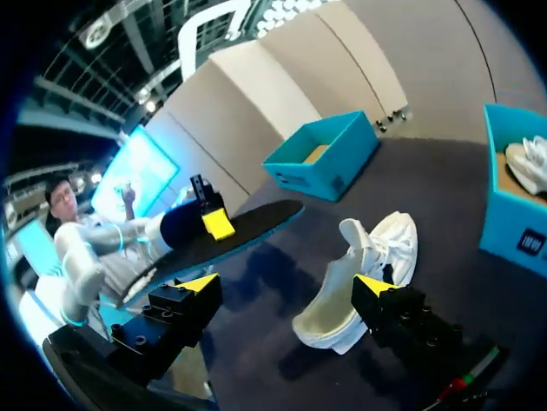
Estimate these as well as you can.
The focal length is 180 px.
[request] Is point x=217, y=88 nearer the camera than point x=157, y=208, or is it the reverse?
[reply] point x=217, y=88
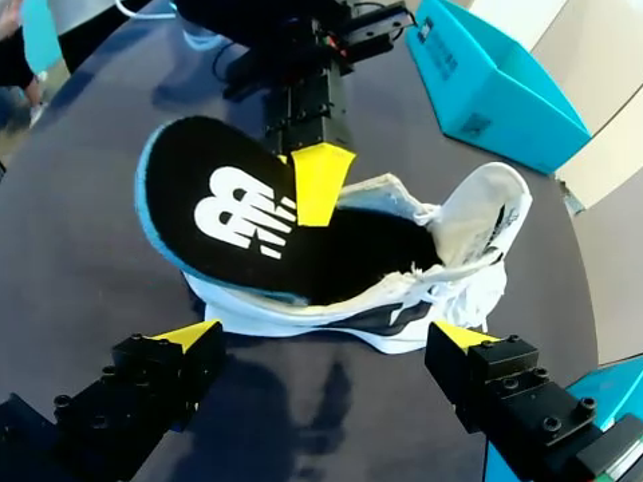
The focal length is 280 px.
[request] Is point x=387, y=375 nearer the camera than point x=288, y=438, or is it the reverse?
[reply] point x=288, y=438
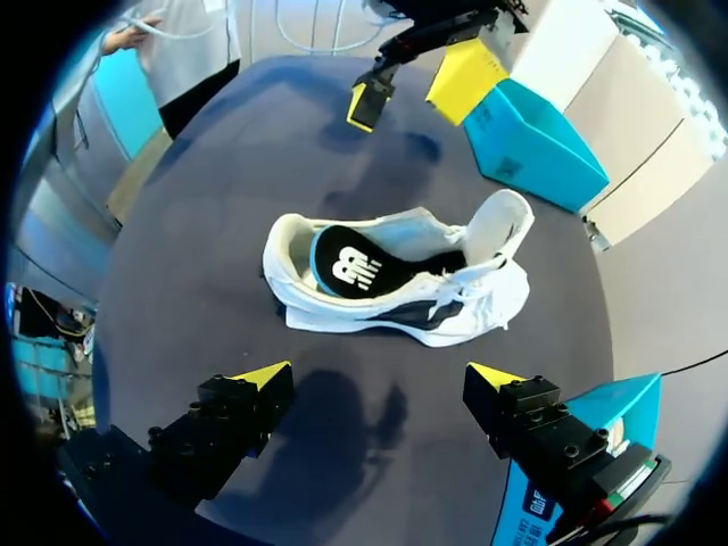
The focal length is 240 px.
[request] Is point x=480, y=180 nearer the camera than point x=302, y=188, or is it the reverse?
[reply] point x=302, y=188
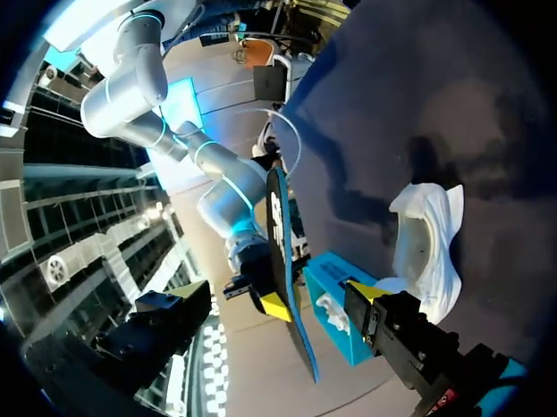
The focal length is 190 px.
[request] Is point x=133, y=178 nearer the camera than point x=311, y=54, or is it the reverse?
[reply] point x=311, y=54
